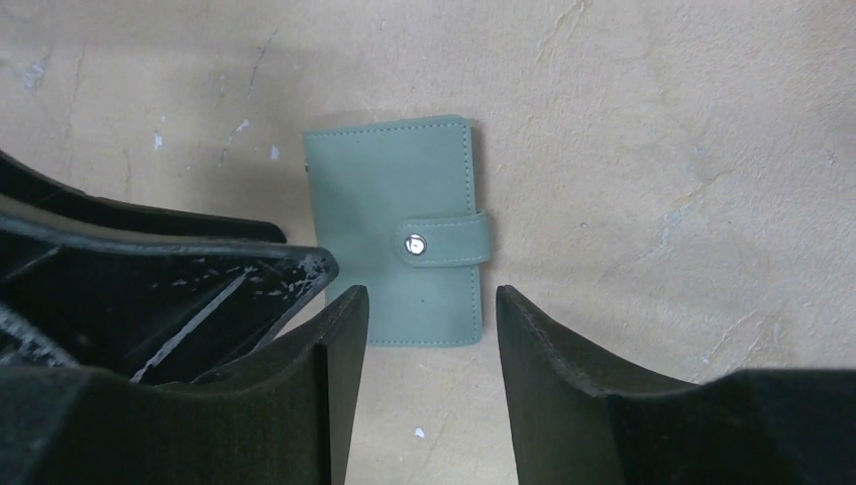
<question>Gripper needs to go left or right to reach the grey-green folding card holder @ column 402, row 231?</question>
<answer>left</answer>
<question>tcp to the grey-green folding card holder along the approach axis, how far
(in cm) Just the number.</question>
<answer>4.5</answer>
